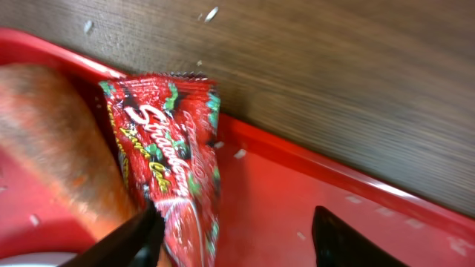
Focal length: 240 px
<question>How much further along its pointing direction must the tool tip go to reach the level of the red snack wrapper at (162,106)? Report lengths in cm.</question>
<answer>About 2.7 cm.</answer>
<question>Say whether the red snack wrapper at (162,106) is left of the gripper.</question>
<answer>yes</answer>
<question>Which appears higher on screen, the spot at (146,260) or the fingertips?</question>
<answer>The fingertips.</answer>
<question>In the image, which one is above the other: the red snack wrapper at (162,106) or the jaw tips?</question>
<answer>The red snack wrapper at (162,106).</answer>
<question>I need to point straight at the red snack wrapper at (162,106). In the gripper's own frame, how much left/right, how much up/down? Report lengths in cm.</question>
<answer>3.2 cm to the left / 3.8 cm up.</answer>
